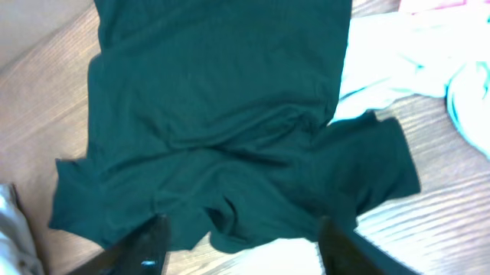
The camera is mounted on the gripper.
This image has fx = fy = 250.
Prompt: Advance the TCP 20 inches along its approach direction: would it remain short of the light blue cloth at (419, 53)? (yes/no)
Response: no

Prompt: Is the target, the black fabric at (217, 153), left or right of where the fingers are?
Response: The black fabric at (217, 153)? left.

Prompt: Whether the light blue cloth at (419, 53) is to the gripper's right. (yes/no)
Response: yes

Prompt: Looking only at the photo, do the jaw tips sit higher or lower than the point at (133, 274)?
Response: The jaw tips are higher in the photo.

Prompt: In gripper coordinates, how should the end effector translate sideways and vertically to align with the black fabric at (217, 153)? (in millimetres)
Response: To line the gripper up with the black fabric at (217, 153) in its own frame, it should move 45 millimetres left and 128 millimetres down.

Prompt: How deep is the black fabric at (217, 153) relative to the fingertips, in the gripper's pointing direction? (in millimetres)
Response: 297 millimetres forward.

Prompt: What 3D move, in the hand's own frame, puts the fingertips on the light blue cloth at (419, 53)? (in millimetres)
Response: You'd move 219 millimetres right, 38 millimetres up and 253 millimetres forward.

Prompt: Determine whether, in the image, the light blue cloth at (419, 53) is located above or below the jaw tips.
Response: In the image, the light blue cloth at (419, 53) is above the jaw tips.

